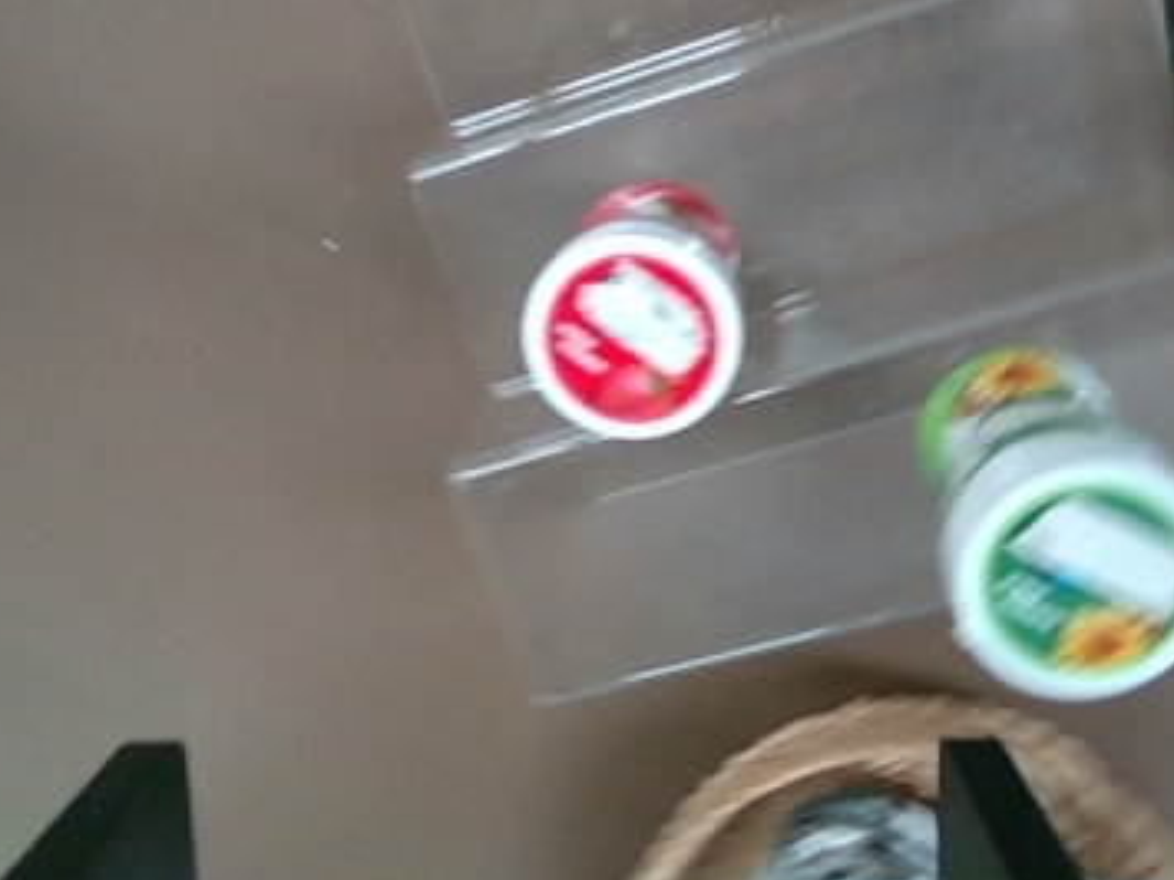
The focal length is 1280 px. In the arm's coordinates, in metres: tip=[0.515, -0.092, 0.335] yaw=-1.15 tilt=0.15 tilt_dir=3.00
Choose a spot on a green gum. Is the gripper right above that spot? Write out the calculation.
Green gum: at (1079, 547)
Going straight down, the gripper lands at: (670, 344)
Offset right in the image: about 0.089 m
Offset up in the image: about -0.026 m
Image right, in the arm's axes = (cos(yaw), sin(yaw)) = (cos(-1.15), sin(-1.15)) = (0.408, -0.913)
Image up, in the arm's axes = (-sin(yaw), cos(yaw)) = (0.913, 0.408)
Move = offset right * image right + offset up * image up = 0.089 * (0.408, -0.913) + (-0.026) * (0.913, 0.408) = (0.013, -0.092) m
Goal = tip + move = (0.515, -0.092) + (0.013, -0.092) = (0.528, -0.184) m
Distance to move = sqrt(0.013^2 + (-0.092)^2) = 0.093 m
Lined up (within 0.02 m)? 0.093 >= 0.02, so no
